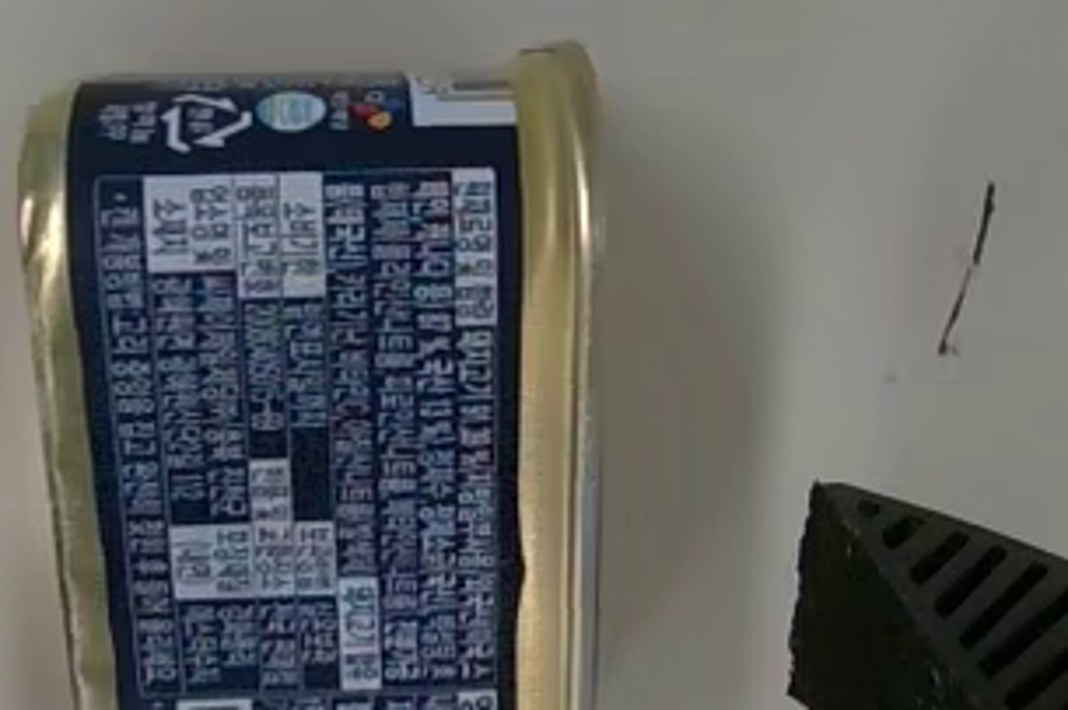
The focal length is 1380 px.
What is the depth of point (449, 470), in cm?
12.7
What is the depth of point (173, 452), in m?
0.125
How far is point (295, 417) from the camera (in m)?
0.125
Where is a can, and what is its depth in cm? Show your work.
Position in the image: (309, 288)
Endpoints: (54, 507), (593, 507)
Size in pixels = 593 − 54 = 539 px
Real size ≈ 5.0 cm
Distance from the camera = focal length × real size ÷ size in pixels = 1380 × 5.0 ÷ 539 = 12.8 cm
